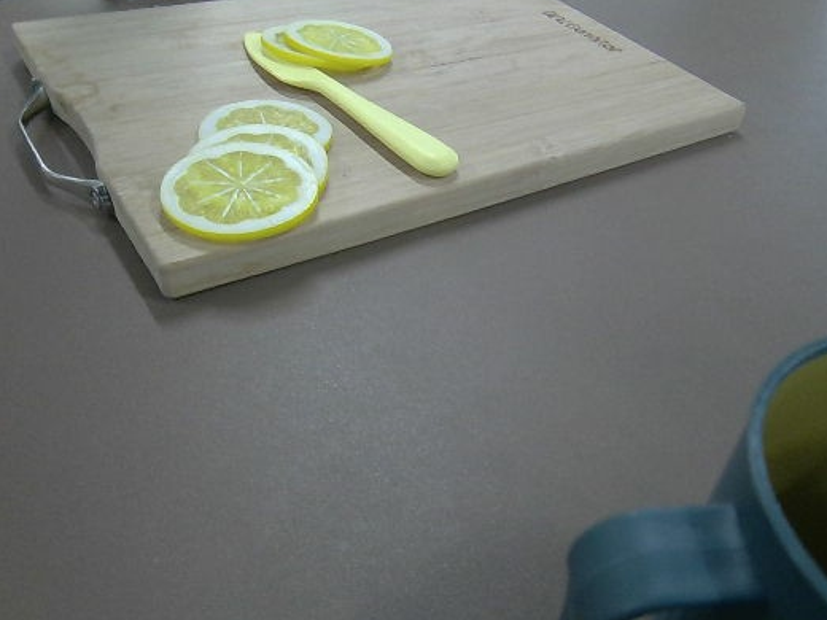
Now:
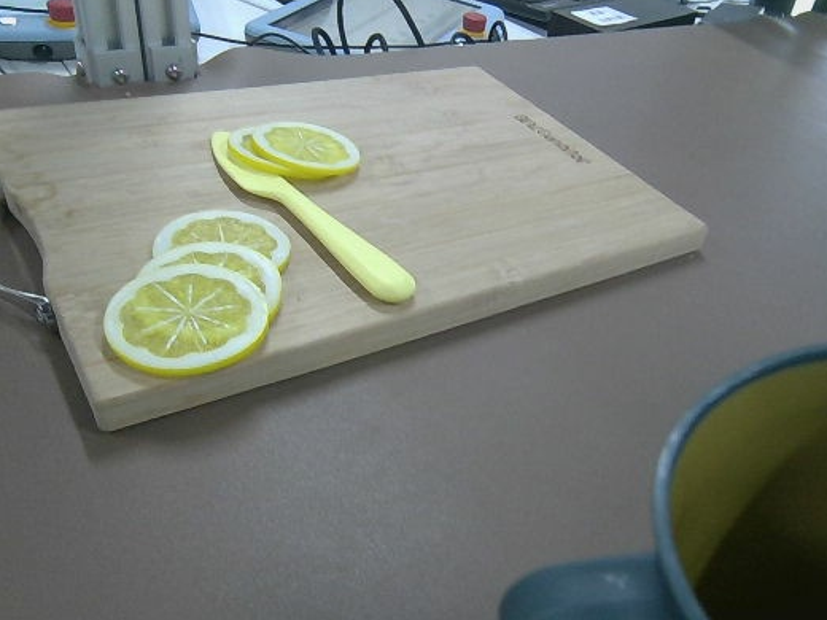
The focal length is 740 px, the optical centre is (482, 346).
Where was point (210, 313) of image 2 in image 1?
[262, 185]
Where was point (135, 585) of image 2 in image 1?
[213, 427]
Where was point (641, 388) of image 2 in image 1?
[688, 254]
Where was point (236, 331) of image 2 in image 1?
[288, 200]
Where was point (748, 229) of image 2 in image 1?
[786, 112]
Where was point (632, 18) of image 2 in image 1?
out of view
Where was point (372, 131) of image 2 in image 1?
[402, 28]
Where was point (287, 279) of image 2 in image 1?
[331, 158]
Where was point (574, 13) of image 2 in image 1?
out of view
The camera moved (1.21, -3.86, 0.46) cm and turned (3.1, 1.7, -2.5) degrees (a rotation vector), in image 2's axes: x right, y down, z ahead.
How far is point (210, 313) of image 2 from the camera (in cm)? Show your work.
In image 1: (262, 185)
Lens distortion: small
Without the rotation = (262, 185) rotated by (-3.1, -1.7, 2.5) degrees = (247, 215)
Disparity in y = 215 - 313 = -98 px
Pixels from centre = 215 - 346 = -131 px
Depth = (focal length * move down - pixels from centre * move ahead) / disparity = (740 * (-3.86) - (-131) * 0.46) / (-98) = (-2856.4 - (-60.26)) / (-98) = -2796.14 / (-98) = 28.5 cm
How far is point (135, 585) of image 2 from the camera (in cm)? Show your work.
In image 1: (213, 427)
Lens distortion: small
Without the rotation = (213, 427) rotated by (-3.1, -1.7, 2.5) degrees = (182, 456)
Disparity in y = 456 - 585 = -129 px
Pixels from centre = 456 - 346 = 110 px
Depth = (focal length * move down - pixels from centre * move ahead) / disparity = (740 * (-3.86) - 110 * 0.46) / (-129) = (-2856.4 - 50.6) / (-129) = -2907 / (-129) = 22.5 cm
